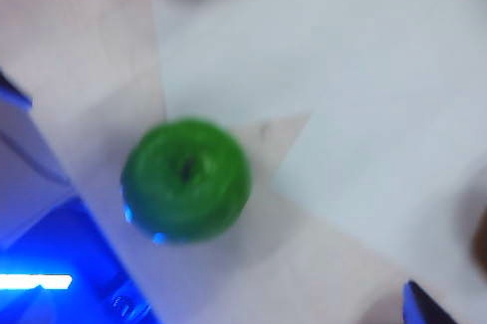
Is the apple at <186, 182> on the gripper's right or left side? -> left
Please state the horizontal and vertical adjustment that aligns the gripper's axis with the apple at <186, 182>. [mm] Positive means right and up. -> -41, -90
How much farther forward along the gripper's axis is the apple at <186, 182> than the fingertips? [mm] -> 138
